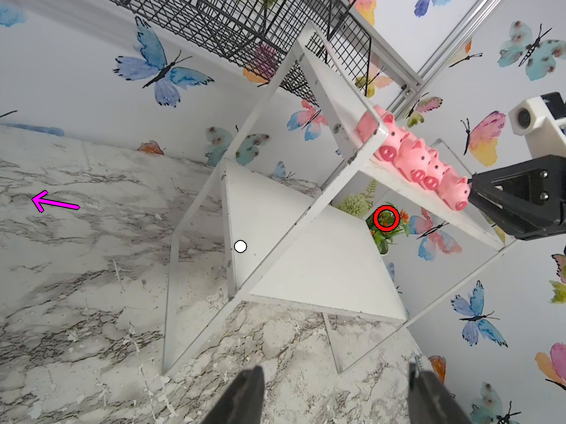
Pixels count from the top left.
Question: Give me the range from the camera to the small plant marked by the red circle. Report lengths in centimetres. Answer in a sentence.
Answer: It's roughly 65.6 cm from the lens.

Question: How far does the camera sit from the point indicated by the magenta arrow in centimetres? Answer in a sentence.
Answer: The point indicated by the magenta arrow sits about 44.5 cm away.

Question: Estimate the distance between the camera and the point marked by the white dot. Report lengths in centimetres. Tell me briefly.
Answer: 34.6 cm from the camera.

